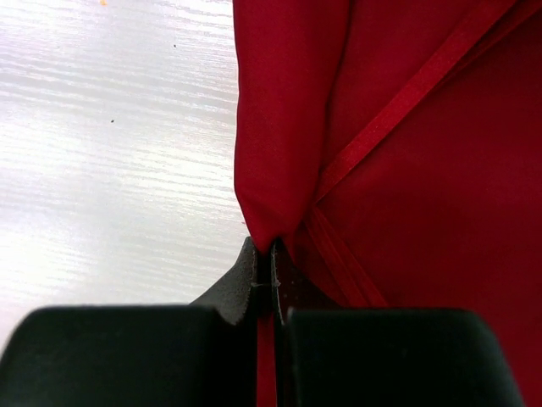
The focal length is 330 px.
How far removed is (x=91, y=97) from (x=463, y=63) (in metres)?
0.163

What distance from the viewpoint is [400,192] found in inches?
5.45

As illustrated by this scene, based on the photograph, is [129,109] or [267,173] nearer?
[267,173]

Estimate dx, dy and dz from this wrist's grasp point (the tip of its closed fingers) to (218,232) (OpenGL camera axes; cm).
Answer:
(-2.3, 0.7, -1.3)

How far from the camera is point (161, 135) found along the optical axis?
0.156m

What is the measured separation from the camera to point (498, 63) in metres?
0.123

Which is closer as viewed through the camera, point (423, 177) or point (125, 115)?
point (423, 177)

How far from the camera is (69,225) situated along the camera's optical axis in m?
0.176

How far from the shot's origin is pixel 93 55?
0.503 ft

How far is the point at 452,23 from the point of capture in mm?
123

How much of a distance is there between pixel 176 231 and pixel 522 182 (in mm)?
153

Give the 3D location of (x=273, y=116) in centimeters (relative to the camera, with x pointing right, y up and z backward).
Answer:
(0.1, 3.3, -12.5)

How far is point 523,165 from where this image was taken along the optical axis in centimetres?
13.0

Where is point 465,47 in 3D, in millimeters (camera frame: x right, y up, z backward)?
(74, 59, -123)

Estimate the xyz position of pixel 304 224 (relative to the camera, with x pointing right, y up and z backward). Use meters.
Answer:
(0.015, -0.009, -0.146)

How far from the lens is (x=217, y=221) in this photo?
161mm

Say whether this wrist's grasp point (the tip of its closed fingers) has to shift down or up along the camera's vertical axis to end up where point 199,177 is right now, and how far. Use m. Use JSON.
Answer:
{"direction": "up", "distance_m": 0.033}

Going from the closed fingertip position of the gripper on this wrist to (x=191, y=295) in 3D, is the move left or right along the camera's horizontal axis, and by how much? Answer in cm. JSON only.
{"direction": "left", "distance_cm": 3.9}

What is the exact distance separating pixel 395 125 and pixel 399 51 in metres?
0.029

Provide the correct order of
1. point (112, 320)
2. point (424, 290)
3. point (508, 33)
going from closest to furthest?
1. point (112, 320)
2. point (508, 33)
3. point (424, 290)

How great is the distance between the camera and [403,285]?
0.148 m

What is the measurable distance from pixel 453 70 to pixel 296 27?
6.2 centimetres

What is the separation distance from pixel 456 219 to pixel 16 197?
21.9 centimetres

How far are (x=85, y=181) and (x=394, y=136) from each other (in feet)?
0.490

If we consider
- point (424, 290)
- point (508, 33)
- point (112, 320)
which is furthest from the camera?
point (424, 290)

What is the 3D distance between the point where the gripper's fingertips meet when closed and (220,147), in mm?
51
